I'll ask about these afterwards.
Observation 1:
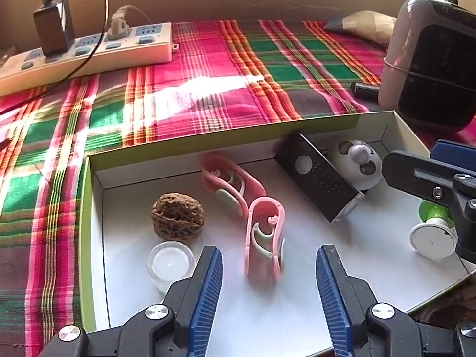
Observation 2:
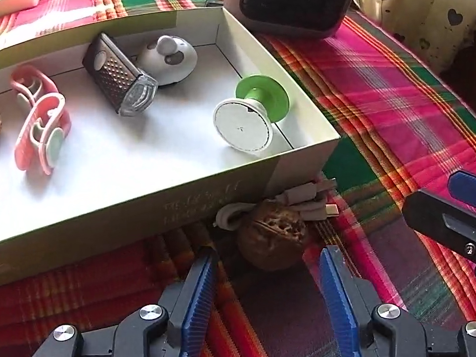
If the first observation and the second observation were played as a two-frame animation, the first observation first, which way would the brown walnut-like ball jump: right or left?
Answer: right
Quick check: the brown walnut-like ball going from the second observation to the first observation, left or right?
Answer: left
